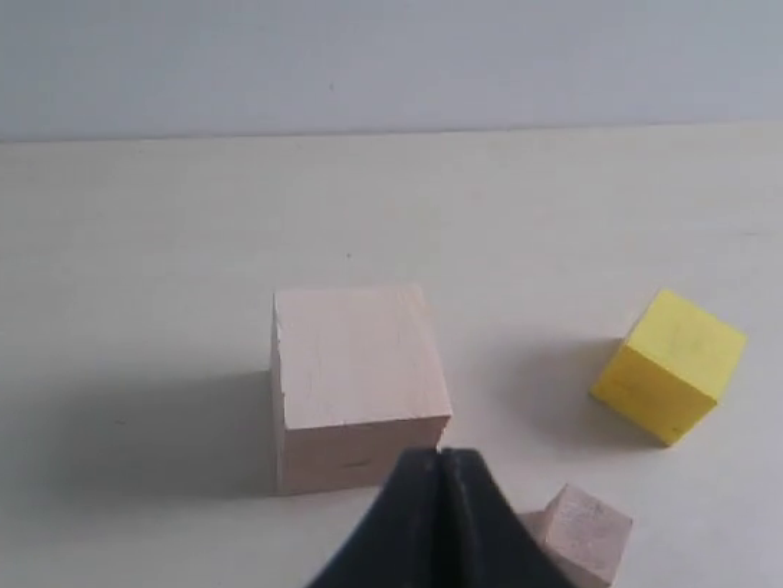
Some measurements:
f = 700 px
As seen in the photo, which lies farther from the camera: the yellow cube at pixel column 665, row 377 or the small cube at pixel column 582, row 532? The yellow cube.
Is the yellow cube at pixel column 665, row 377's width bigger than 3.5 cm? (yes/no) Yes.
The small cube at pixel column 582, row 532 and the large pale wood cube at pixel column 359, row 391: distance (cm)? About 13.3 cm.
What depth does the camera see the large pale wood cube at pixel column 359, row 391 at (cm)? About 33.8 cm.
